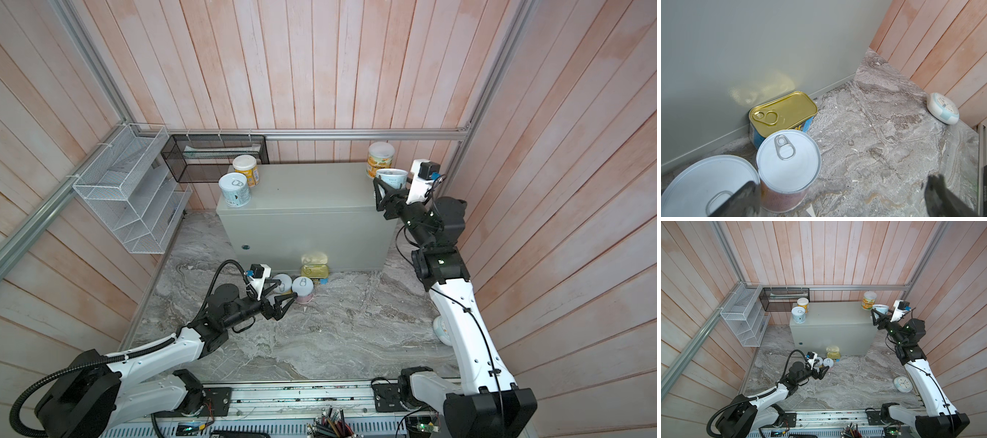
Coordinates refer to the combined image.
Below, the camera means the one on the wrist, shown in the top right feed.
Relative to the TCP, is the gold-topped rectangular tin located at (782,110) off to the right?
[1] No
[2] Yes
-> 1
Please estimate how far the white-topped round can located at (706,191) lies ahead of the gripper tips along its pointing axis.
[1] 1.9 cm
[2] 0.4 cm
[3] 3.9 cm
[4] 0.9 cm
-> 3
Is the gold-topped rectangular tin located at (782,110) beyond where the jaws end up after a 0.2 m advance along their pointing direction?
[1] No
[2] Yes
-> 1
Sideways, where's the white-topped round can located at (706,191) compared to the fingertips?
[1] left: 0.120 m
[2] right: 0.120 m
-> 1
